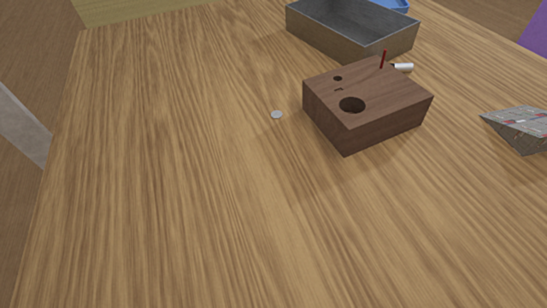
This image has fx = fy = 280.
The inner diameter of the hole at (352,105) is 3.9cm.
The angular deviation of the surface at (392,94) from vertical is 90°.
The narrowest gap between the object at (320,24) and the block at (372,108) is 3.0cm.
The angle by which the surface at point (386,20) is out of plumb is 0°.
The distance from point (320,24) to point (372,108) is 27.8cm.
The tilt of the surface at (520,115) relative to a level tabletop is 23°.
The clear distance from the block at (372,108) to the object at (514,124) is 10.0cm.
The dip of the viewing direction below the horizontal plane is 50°.
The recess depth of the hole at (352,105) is 3.0cm.
